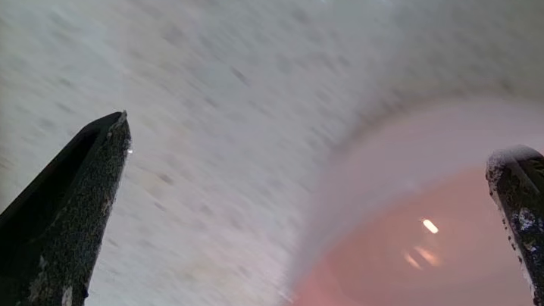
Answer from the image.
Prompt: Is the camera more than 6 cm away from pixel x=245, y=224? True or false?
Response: true

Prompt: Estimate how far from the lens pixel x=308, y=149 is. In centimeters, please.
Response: about 14.5 cm

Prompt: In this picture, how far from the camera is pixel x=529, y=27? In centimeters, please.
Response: about 13.1 cm

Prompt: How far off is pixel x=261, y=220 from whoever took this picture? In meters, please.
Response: about 0.156 m

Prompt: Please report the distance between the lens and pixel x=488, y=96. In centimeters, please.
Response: about 14.0 cm

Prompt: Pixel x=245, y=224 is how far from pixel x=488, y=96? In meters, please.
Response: about 0.081 m

